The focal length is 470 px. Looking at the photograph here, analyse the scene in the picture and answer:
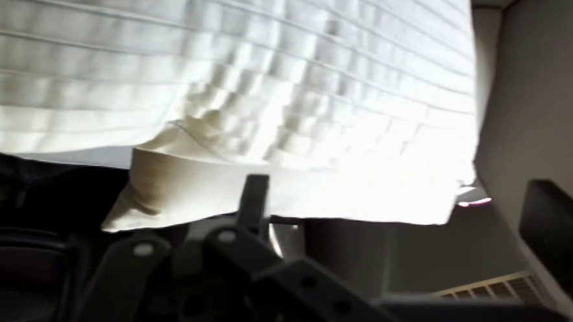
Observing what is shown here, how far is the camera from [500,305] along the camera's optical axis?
96 millimetres

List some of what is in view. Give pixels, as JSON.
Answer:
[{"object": "ribbed pillow", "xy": [269, 48]}]

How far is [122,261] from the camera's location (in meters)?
0.104

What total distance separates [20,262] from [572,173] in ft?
4.012

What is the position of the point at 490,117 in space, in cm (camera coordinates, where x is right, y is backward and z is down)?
(23.5, -53.9, -5.1)

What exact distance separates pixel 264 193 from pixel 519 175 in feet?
1.441

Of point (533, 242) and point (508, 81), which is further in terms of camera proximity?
point (508, 81)

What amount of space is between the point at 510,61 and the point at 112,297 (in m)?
0.525

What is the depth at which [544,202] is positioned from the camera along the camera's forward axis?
0.475 ft

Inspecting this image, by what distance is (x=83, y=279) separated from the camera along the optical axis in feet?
4.167

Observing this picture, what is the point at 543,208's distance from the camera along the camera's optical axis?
0.478ft

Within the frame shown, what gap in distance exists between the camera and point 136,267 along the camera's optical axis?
0.103 meters

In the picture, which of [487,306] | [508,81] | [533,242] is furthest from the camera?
[508,81]

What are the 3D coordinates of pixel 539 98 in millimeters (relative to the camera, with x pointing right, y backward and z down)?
(260, -478, -64)

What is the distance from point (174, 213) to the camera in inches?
13.37

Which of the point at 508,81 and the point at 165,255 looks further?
the point at 508,81

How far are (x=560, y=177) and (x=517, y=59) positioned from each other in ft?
0.460

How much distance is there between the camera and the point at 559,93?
465 millimetres
